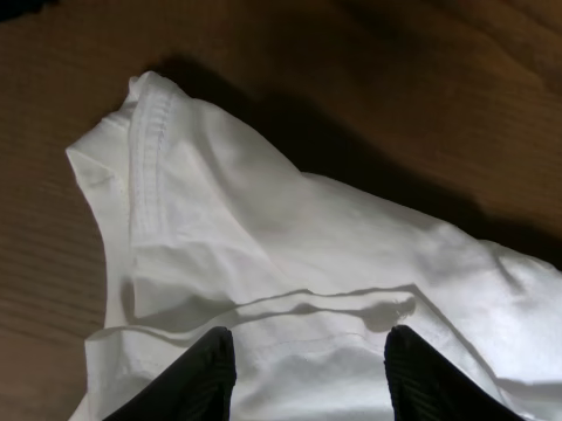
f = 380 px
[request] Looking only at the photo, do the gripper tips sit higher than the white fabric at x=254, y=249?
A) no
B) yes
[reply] A
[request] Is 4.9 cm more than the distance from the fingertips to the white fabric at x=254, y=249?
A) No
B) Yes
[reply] A
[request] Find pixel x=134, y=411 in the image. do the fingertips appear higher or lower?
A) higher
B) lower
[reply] A
